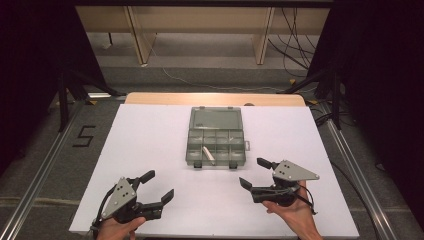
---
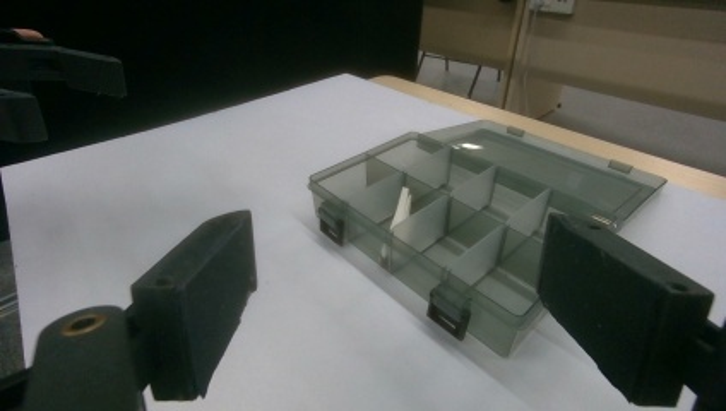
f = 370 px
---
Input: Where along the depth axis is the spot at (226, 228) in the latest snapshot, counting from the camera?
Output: 7.7 centimetres.
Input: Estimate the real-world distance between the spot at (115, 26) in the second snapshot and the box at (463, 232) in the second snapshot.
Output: 77.7 centimetres.
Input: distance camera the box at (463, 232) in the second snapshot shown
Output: 28.3 centimetres.
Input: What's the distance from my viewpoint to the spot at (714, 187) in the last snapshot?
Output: 36.2 centimetres.
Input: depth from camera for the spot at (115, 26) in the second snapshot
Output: 70.2 centimetres.
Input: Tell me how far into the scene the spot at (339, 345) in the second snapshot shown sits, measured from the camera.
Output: 22.5 centimetres.
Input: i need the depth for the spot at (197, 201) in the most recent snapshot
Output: 35.6 centimetres.
